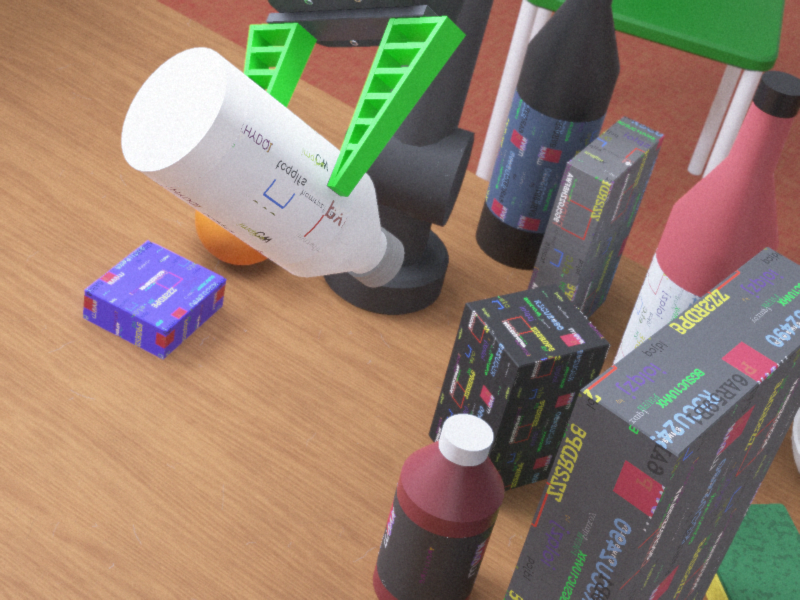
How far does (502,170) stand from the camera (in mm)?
1169

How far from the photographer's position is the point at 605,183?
102.3 centimetres

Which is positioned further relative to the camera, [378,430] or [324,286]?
[324,286]

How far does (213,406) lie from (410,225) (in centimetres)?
21.2

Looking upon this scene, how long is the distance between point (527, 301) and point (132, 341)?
296 millimetres

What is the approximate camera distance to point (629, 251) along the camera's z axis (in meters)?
2.60

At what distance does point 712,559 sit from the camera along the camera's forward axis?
0.86 m

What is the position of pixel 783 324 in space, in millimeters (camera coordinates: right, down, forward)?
(197, 13, 728)

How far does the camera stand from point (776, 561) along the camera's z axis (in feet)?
3.13

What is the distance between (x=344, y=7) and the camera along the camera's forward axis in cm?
71.2

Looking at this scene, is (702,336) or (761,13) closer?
(702,336)

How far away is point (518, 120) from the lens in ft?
3.73

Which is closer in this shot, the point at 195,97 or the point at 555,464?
the point at 195,97

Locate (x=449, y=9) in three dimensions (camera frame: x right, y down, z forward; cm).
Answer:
(2.4, -14.3, 69.8)

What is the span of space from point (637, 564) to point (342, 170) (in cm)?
24.0

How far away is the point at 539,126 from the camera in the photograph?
1.12 meters

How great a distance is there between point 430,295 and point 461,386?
6.65 inches

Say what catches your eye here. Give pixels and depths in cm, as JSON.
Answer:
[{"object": "bottle", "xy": [255, 170], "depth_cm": 64.0}]
